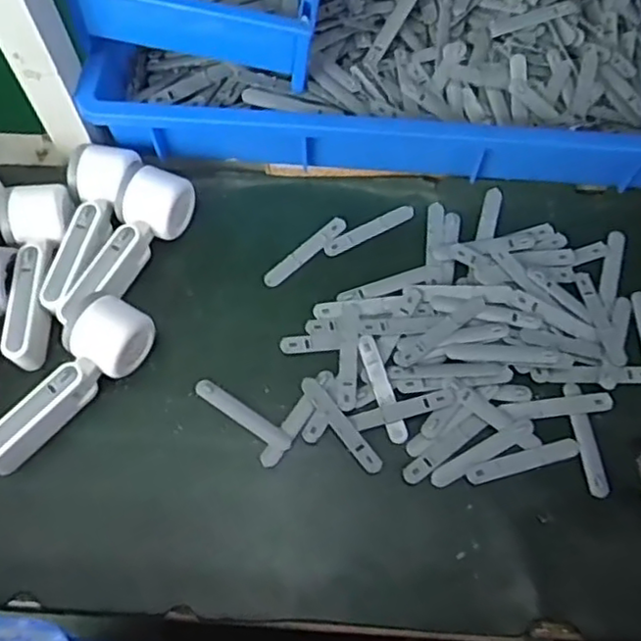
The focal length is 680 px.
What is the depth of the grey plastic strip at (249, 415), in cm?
57.0
